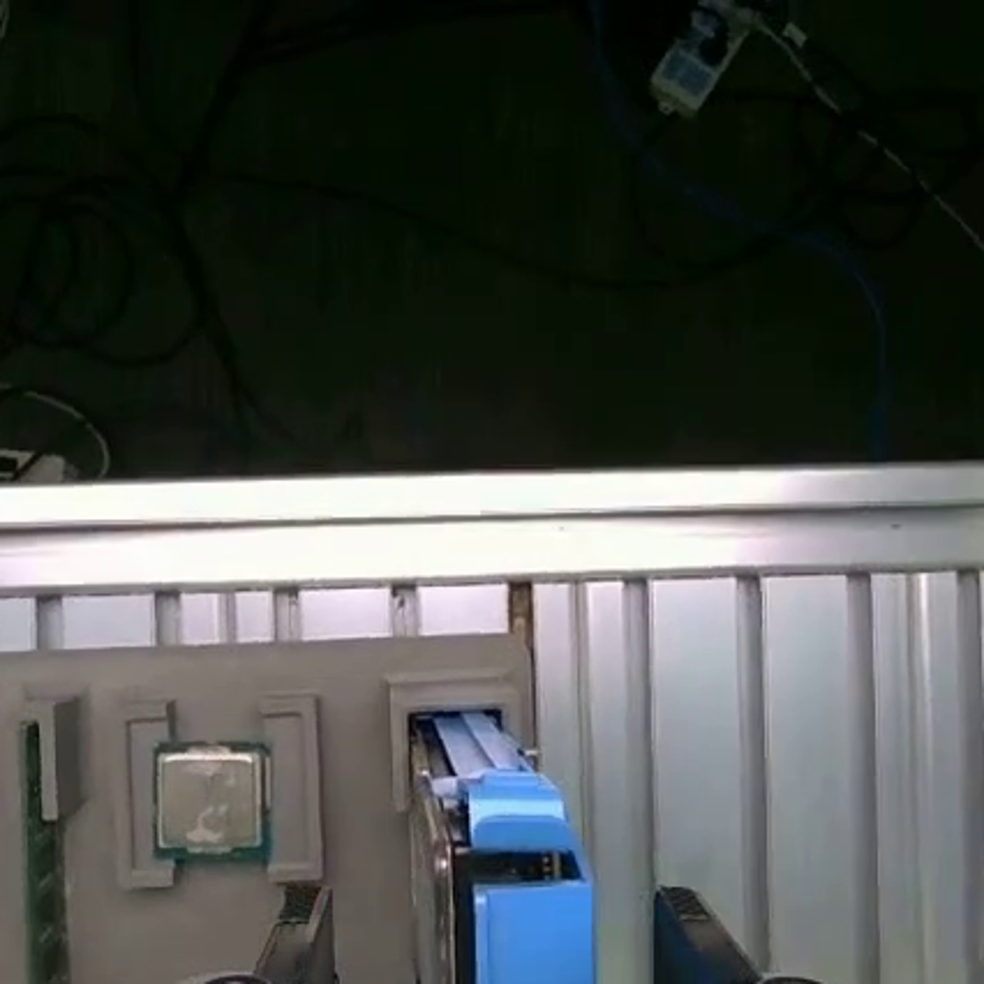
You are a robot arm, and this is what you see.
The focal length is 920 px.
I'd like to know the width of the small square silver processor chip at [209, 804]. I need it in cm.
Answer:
roughly 3.6cm
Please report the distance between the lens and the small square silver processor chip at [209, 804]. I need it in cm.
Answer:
roughly 28.7cm
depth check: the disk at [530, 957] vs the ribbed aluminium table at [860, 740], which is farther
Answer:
the ribbed aluminium table
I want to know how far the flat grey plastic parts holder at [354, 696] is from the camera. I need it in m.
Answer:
roughly 0.301m
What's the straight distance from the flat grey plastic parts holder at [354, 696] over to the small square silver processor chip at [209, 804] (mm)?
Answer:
roughly 57mm
